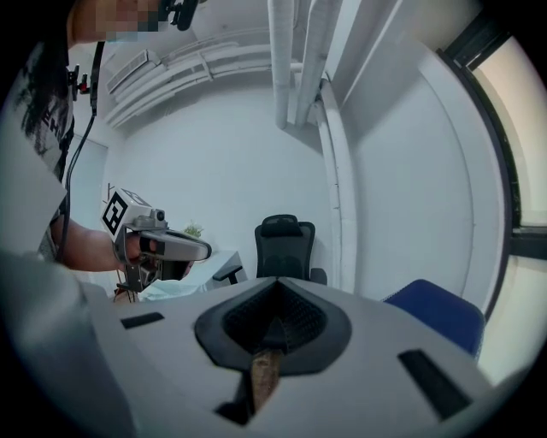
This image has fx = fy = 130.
> For this image, determine the depth of the spot at pixel <307, 158>. (Unit: meters)
1.22 m
> What's the z-distance of the spot at pixel <271, 141> from the camera? (Unit: meters)
1.24 m
> Which is the closer of the two, the spot at pixel <203, 156> or the spot at pixel <337, 134>?
The spot at pixel <337, 134>
> Who's closer to the camera, the spot at pixel <234, 234> or the spot at pixel <370, 247>?
The spot at pixel <370, 247>
> How far off is the spot at pixel <277, 150> from whoever took this picture? (Unit: meters)
1.23 m
> How far from the spot at pixel <203, 156> is the spot at pixel <337, 134>? (Unit: meters)
1.32 m
